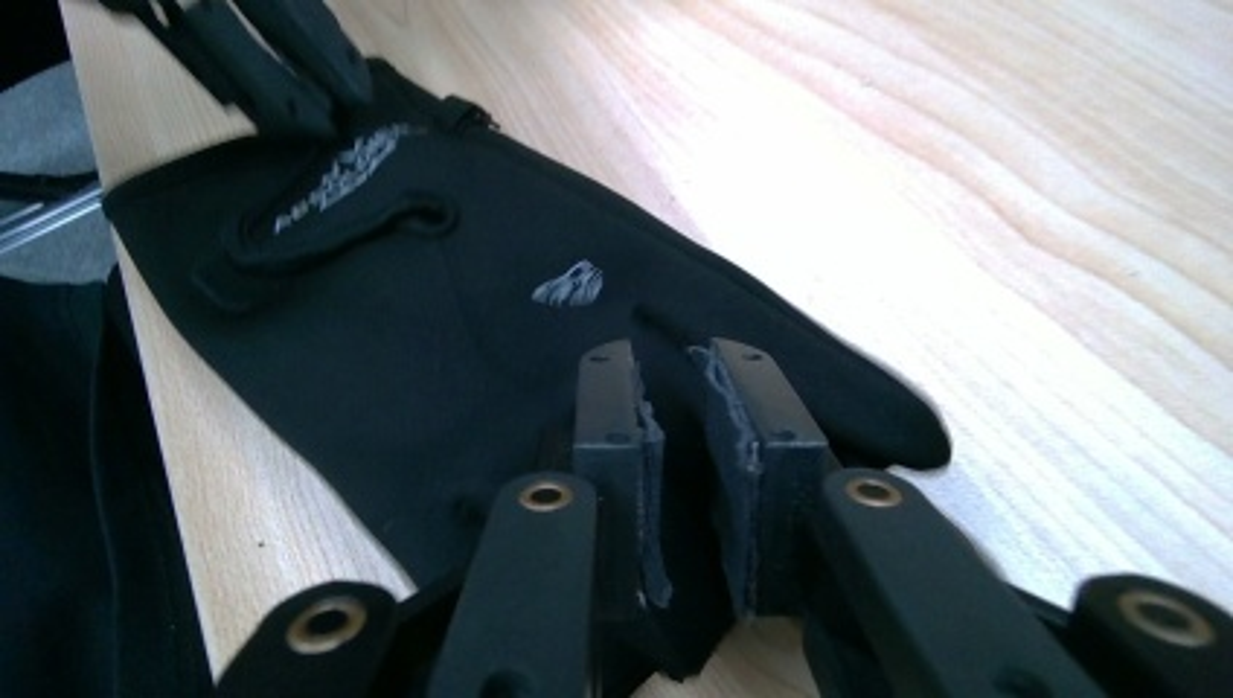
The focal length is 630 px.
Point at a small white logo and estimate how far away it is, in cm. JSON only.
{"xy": [373, 146], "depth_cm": 18.4}
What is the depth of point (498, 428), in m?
0.144
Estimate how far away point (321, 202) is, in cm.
17.9
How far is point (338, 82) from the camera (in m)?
0.167
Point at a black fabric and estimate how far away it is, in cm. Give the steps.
Location: (391, 269)
Opposite edges: (379, 536), (617, 199)
Apparent size = sqrt((617 - 379)^2 + (536 - 199)^2) = 413 px
Actual size: about 10.4 cm
Distance from the camera = focal length * actual size / apparent size = 630 * 10.4 / 413 = 15.9 cm
